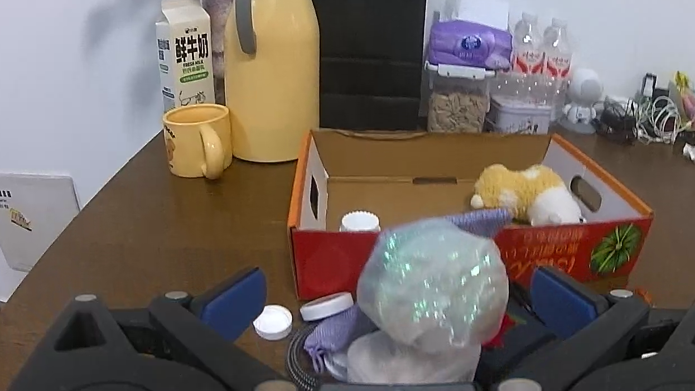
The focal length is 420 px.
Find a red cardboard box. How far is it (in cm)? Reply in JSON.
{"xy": [569, 249], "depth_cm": 33.4}
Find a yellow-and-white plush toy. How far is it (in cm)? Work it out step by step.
Pixel: (524, 193)
Endpoints: (472, 195), (573, 195)
Size in the image = 573 - 472 = 101 px
Actual size: about 11.1 cm
Distance from the camera = focal length * actual size / size in the image = 420 * 11.1 / 101 = 46.2 cm
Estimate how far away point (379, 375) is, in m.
0.169
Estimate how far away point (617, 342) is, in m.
0.073
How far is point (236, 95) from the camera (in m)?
0.530
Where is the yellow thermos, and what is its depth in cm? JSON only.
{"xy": [270, 51], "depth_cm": 50.3}
